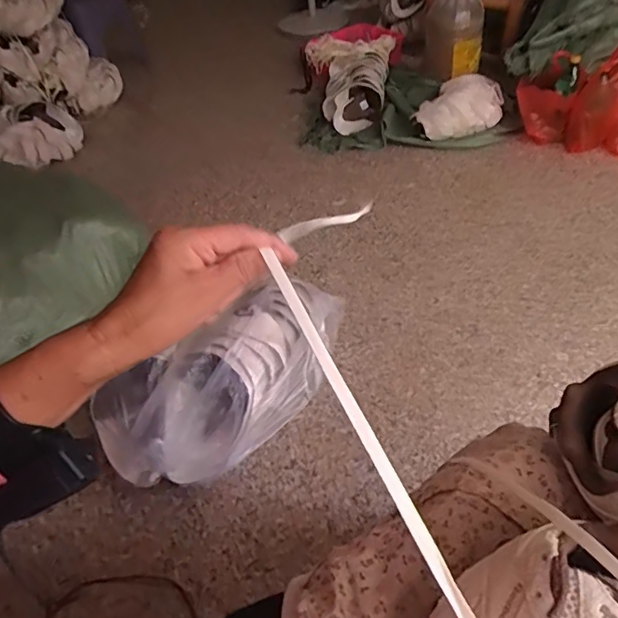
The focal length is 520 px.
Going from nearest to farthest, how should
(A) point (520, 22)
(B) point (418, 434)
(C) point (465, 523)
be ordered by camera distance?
1. (C) point (465, 523)
2. (B) point (418, 434)
3. (A) point (520, 22)

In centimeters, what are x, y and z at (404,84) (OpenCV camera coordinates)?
(34.7, -81.6, 186.1)

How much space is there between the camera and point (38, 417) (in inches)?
13.31

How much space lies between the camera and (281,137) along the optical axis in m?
1.624

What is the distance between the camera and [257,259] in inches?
14.14

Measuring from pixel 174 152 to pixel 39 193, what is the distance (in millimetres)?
522

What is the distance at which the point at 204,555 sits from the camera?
33.36 inches

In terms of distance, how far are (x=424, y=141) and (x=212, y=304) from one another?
54.18 inches

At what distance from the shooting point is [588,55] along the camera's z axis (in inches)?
58.85

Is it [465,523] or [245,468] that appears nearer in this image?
[465,523]

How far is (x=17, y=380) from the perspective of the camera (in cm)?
32.3

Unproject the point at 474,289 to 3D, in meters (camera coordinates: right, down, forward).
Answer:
(0.374, -0.044, 1.166)

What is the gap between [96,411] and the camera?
2.997ft

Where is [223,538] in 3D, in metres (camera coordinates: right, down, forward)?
(-0.136, 0.368, 0.863)

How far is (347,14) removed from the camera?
253.0 cm

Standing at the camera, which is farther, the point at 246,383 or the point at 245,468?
the point at 245,468

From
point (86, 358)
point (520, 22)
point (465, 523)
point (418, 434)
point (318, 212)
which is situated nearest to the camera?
point (86, 358)

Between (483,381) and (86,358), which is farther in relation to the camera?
(483,381)

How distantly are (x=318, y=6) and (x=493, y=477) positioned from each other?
2424 millimetres

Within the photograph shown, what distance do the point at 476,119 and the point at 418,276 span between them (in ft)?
2.213

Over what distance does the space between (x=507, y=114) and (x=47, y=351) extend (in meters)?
1.686

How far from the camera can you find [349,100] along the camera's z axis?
65.15 inches

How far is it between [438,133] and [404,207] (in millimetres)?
323
